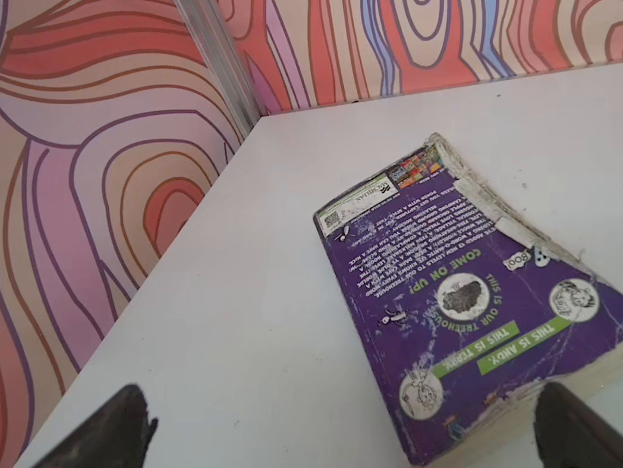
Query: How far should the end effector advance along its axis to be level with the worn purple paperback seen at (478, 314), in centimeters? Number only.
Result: 10.4
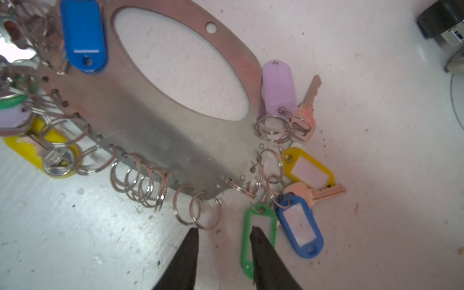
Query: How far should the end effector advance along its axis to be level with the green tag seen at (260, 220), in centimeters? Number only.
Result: 1.9
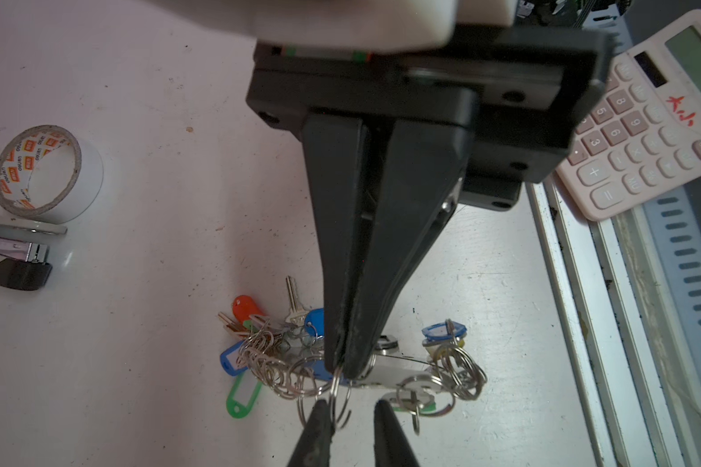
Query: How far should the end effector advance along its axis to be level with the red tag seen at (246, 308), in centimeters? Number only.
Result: 16.1
